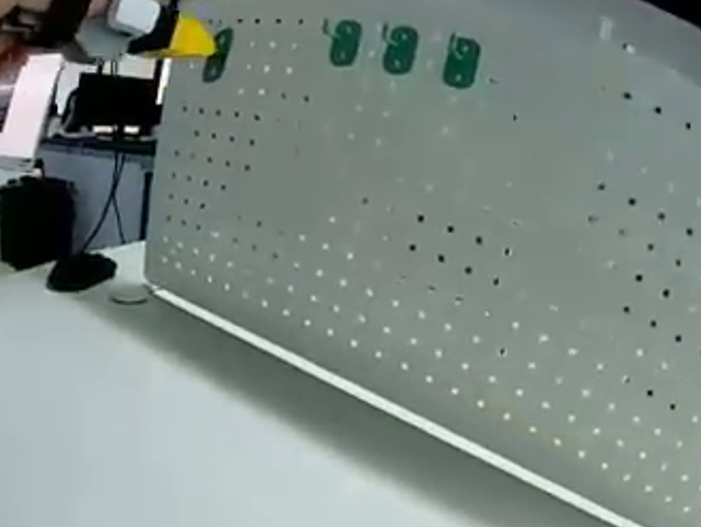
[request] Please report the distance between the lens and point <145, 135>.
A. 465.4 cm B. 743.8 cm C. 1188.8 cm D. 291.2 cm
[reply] D
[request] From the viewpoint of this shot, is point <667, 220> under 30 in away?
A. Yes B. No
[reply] A
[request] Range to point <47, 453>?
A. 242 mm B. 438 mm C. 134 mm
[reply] A
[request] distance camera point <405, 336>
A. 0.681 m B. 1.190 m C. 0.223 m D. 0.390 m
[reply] D
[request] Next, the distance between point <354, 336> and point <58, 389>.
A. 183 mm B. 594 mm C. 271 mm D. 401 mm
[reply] C
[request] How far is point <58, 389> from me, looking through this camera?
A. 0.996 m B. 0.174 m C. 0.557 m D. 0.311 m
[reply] D
